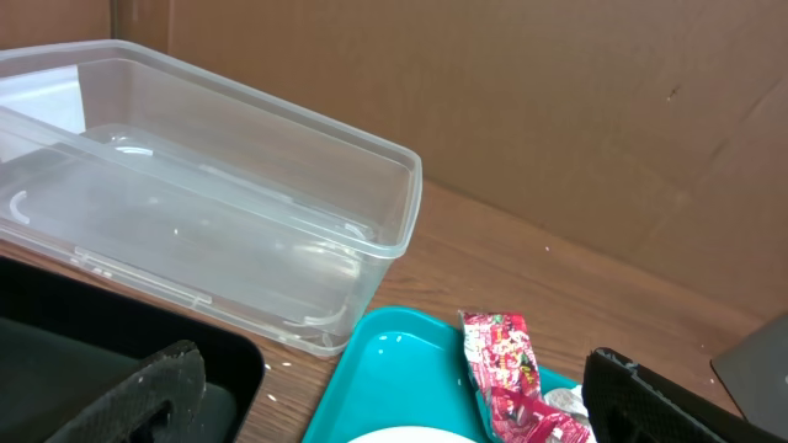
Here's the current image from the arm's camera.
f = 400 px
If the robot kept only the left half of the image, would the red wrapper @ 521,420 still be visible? No
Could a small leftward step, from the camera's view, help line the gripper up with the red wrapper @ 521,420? No
